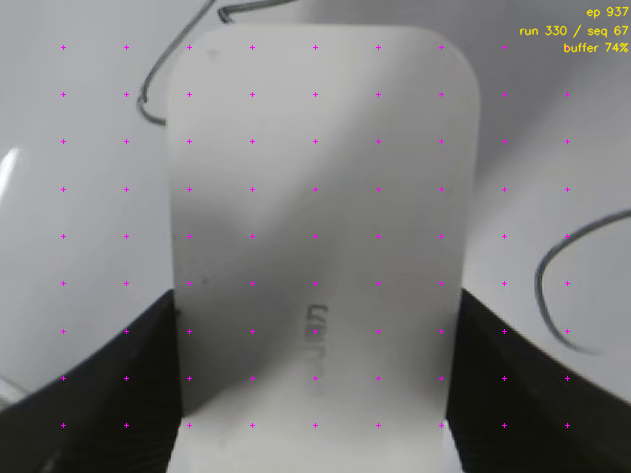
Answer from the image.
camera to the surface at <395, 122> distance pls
Somewhere near 9.9 cm.
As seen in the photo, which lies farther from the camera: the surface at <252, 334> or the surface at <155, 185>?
That would be the surface at <155, 185>.
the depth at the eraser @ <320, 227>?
Somewhere near 10.5 cm.
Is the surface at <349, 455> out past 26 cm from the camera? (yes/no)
No.
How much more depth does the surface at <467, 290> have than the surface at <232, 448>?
The gap is 8.7 cm.
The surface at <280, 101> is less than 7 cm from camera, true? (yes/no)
No.
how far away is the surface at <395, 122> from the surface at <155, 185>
Best guess: 14.0 cm.
